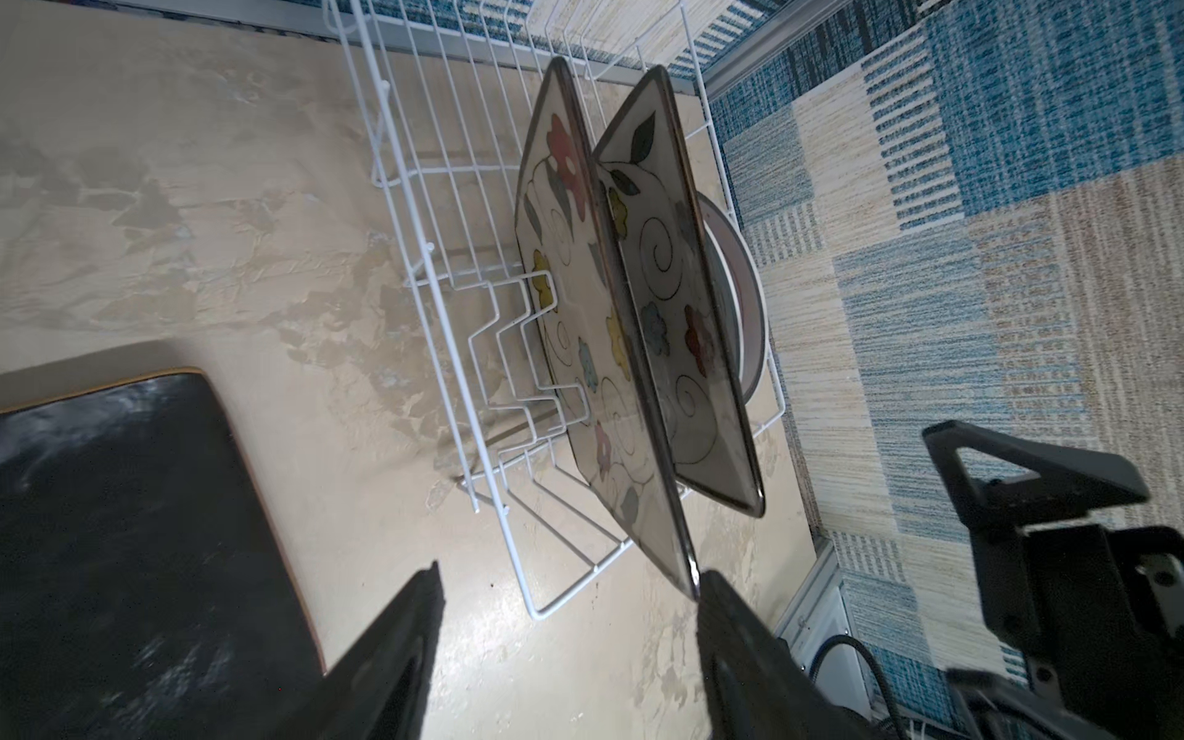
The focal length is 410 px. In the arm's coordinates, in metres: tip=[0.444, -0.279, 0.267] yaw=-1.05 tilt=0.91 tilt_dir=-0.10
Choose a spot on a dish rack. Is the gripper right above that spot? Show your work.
Dish rack: pixel (475, 275)
Where the gripper would land: (361, 507)
Gap right in the image ~ 0.071 m
Gap up in the image ~ 0.176 m
Image right, in the arm's axes = (cos(yaw), sin(yaw)) = (cos(-1.05), sin(-1.05)) = (0.498, -0.867)
Image up, in the arm's axes = (-sin(yaw), cos(yaw)) = (0.867, 0.498)
Move = gap right * image right + gap up * image up = 0.071 * (0.498, -0.867) + 0.176 * (0.867, 0.498) = (0.188, 0.026) m
New position = tip + move = (0.444, -0.279) + (0.188, 0.026) = (0.632, -0.253) m
Length of the move = sqrt(0.188**2 + 0.026**2) = 0.190 m
Lined up (within 0.02 m)? 0.190 >= 0.02, so no
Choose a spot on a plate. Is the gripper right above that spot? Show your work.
Plate: pixel (643, 165)
Where the gripper would land: (361, 507)
Gap right in the image ~ 0.091 m
Gap up in the image ~ 0.178 m
Image right, in the arm's axes = (cos(yaw), sin(yaw)) = (cos(-1.05), sin(-1.05)) = (0.498, -0.867)
Image up, in the arm's axes = (-sin(yaw), cos(yaw)) = (0.867, 0.498)
Move = gap right * image right + gap up * image up = 0.091 * (0.498, -0.867) + 0.178 * (0.867, 0.498) = (0.200, 0.010) m
New position = tip + move = (0.444, -0.279) + (0.200, 0.010) = (0.644, -0.269) m
Length of the move = sqrt(0.200**2 + 0.010**2) = 0.200 m
Lined up (within 0.02 m)? 0.200 >= 0.02, so no
